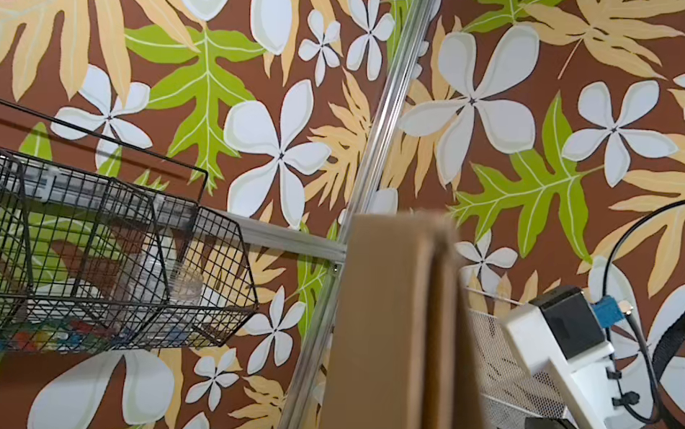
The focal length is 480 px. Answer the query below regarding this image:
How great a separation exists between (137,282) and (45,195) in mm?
137

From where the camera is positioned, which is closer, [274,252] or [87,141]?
[87,141]

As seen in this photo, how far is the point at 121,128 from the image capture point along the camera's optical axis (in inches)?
20.46

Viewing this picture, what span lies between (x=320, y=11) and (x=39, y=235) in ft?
1.477

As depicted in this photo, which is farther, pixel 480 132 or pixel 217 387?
pixel 480 132

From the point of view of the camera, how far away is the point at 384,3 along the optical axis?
81.6 centimetres

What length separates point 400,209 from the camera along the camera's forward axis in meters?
0.852

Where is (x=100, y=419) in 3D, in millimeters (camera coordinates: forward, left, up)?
(590, 290, -233)

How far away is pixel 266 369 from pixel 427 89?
0.533 meters

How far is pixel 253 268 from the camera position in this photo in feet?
2.390

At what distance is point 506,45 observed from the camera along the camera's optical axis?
78.5 centimetres

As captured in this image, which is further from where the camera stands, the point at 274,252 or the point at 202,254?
the point at 274,252

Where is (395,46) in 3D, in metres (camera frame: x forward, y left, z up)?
(0.874, -0.098, 0.280)

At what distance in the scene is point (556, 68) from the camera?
0.727 meters

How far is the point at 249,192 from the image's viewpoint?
681 mm

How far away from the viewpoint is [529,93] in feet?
2.447

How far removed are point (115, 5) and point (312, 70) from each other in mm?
295
